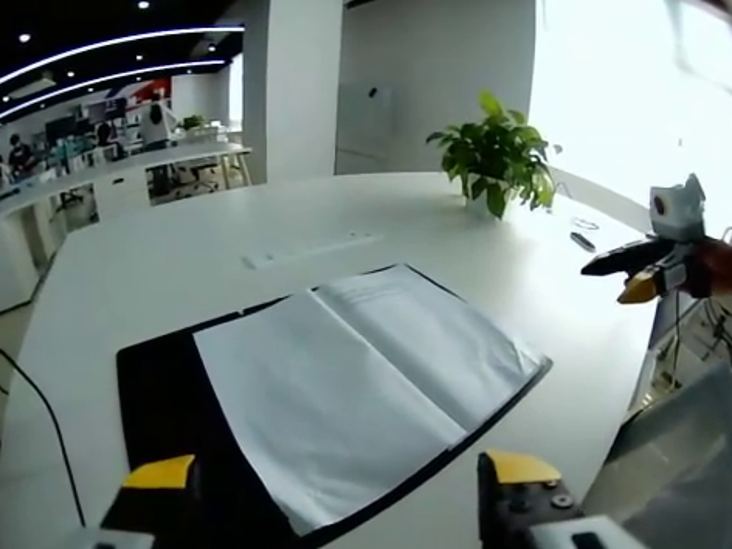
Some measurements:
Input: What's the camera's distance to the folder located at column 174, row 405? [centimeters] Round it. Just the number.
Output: 27
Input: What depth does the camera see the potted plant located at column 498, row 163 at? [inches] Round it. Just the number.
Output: 32
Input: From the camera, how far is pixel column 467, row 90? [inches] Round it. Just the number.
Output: 97
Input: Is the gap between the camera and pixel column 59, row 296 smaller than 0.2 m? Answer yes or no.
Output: No
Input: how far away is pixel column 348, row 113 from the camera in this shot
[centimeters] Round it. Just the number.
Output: 345
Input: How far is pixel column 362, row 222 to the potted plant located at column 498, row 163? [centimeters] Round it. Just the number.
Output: 42
